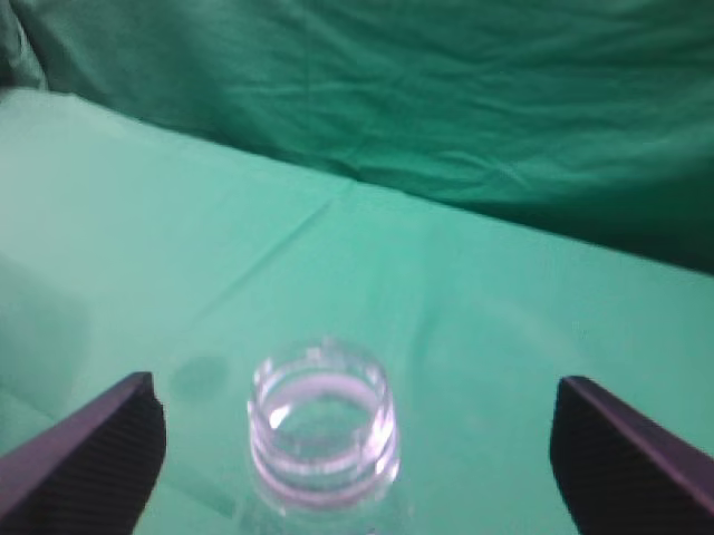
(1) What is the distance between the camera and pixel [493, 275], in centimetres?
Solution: 44.4 centimetres
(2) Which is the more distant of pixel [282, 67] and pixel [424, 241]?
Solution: pixel [282, 67]
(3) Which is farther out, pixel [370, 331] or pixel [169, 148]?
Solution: pixel [169, 148]
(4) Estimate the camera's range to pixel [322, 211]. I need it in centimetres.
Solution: 52.0 centimetres
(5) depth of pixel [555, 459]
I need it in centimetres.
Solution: 10.1 centimetres
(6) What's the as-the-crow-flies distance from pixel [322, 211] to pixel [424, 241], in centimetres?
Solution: 10.2 centimetres
